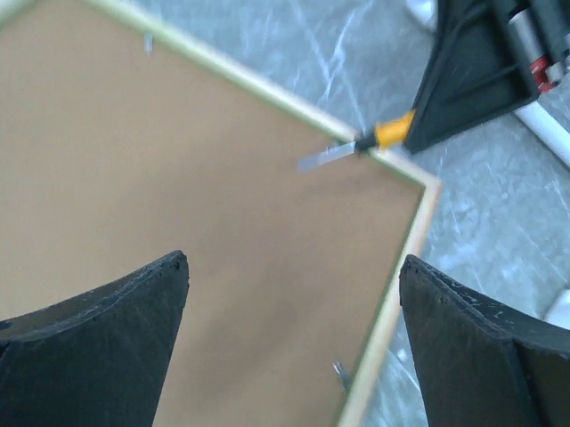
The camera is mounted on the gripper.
**Can you tell if pixel column 545, row 144 is more than 10 inches away from the camera? (yes/no)**
Yes

**Can you tell if pixel column 62, row 64 is more than 10 inches away from the camera? (yes/no)**
Yes

**Can you tell if pixel column 279, row 194 is more than 6.4 inches away from the camera? (yes/no)**
Yes

**Can you tell if pixel column 492, row 168 is more than 40 inches away from the camera? (yes/no)**
No

**Can you tell if pixel column 557, row 345 is more than 1.6 inches away from the camera? (yes/no)**
Yes

**Can you tell if pixel column 508, row 199 is more than 8 inches away from the camera? (yes/no)**
Yes

